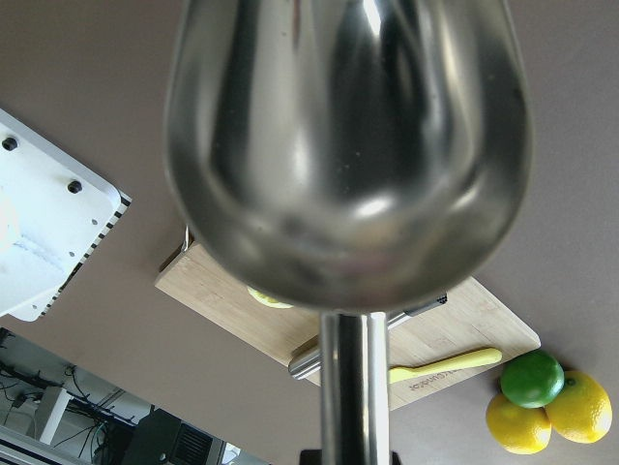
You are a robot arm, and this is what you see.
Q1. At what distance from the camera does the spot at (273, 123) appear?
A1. It's about 4.0 inches away.

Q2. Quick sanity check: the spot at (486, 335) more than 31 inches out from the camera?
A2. No

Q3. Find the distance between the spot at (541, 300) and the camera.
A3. The spot at (541, 300) sits about 17.2 inches away.

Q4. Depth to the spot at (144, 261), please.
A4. The camera is 18.4 inches from the spot at (144, 261).

